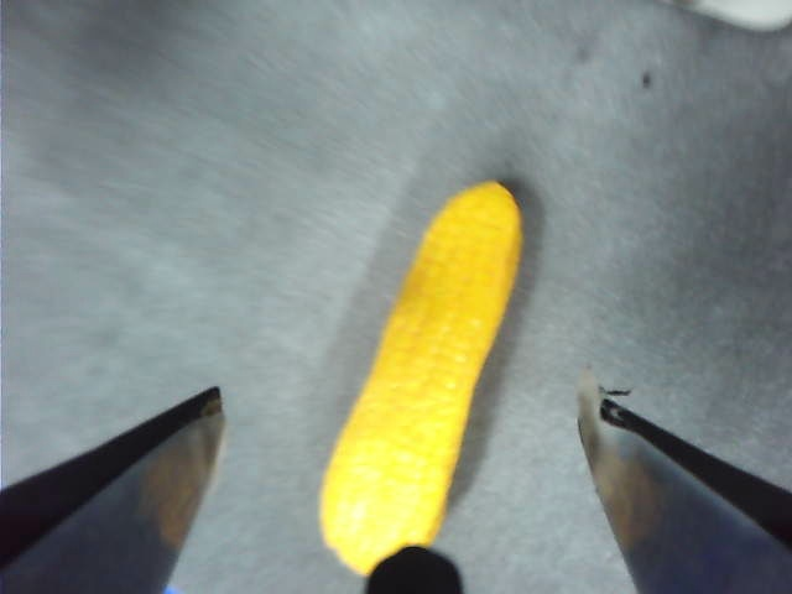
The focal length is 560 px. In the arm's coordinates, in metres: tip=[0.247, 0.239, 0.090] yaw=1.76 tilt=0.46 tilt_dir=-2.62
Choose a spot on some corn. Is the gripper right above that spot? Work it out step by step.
Corn: at (389, 475)
Spot straight below the gripper: (426, 385)
Error right in the image: about -0.010 m
Error up in the image: about -0.028 m
Image right, in the arm's axes = (cos(yaw), sin(yaw)) = (cos(1.76), sin(1.76)) = (-0.188, 0.982)
Image up, in the arm's axes = (-sin(yaw), cos(yaw)) = (-0.982, -0.188)
Move = error right * image right + error up * image up = -0.010 * (-0.188, 0.982) + (-0.028) * (-0.982, -0.188) = (0.029, -0.005) m
New position = tip + move = (0.247, 0.239) + (0.029, -0.005) = (0.276, 0.234) m
Length of the move = sqrt(0.029^2 + (-0.005)^2) = 0.029 m
Lined up (within 0.02 m)? 0.029 >= 0.02, so no
